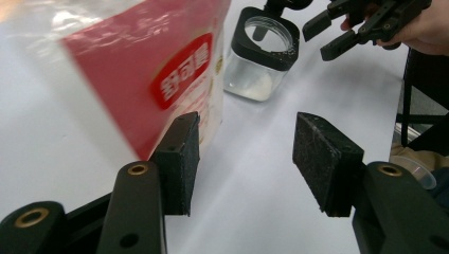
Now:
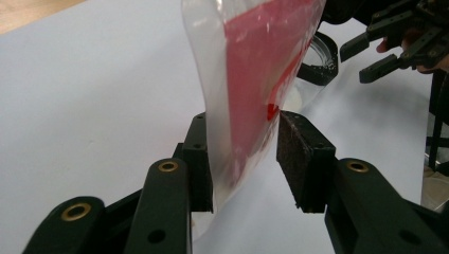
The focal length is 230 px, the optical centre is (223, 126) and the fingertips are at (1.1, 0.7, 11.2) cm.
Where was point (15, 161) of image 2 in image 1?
out of view
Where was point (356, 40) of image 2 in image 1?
[317, 18]
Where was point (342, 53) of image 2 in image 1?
[305, 32]
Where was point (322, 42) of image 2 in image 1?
[284, 27]
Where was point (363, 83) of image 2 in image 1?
[326, 60]
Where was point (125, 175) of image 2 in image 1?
[103, 167]
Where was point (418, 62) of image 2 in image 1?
[375, 37]
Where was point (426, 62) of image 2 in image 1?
[381, 36]
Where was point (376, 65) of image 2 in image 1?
[335, 41]
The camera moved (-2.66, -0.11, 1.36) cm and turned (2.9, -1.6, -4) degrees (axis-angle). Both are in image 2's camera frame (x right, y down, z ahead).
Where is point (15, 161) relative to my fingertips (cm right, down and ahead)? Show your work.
In image 1: out of view, so can't triangulate
Depth: about 19.3 cm
Right of the camera: about -17.7 cm
Down from the camera: about 3.0 cm
From the fingertips = (right, down, depth) - fingertips = (-17.7, 3.0, 19.3) - (1.1, 0.7, 11.2) = (-18.8, 2.3, 8.1) cm
Would the fingertips close on that exact spot? no
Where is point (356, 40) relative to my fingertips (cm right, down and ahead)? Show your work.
In image 1: (317, 18)
Lens distortion: small
Without the rotation = (317, 18) rotated by (-2.9, 1.6, 4) degrees = (329, 38)
Shift in x = 329 - 356 = -27 px
Pixels from centre = 329 - 223 = 106 px
Depth = (focal length * move right - pixels from centre * move ahead) / shift = (230 * (-2.66) - 106 * 1.36) / (-27) = (-611.8 - 144.16) / (-27) = -755.96 / (-27) = 28.0 cm
Right of the camera: about 16.4 cm
Down from the camera: about -10.6 cm
From the fingertips = (right, down, depth) - fingertips = (16.4, -10.6, 28.0) - (1.1, 0.7, 11.2) = (15.3, -11.3, 16.8) cm
Would the fingertips close on that exact spot? no
